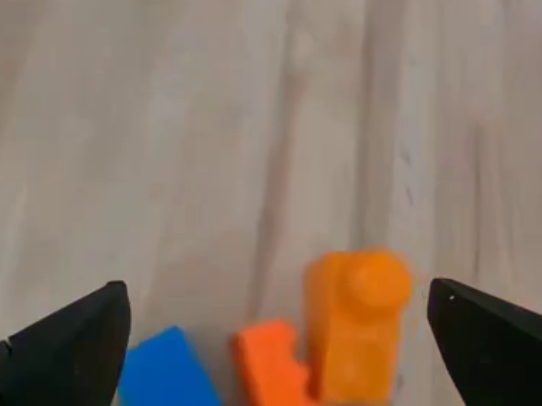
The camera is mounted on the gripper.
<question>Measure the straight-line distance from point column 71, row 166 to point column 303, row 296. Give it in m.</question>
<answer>0.133 meters</answer>
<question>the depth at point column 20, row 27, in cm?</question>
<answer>24.2 centimeters</answer>
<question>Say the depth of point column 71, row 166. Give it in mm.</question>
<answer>223 millimeters</answer>
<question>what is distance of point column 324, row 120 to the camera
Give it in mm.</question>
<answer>262 millimeters</answer>
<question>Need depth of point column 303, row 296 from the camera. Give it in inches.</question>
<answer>8.9 inches</answer>
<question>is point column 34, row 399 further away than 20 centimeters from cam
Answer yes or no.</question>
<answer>no</answer>
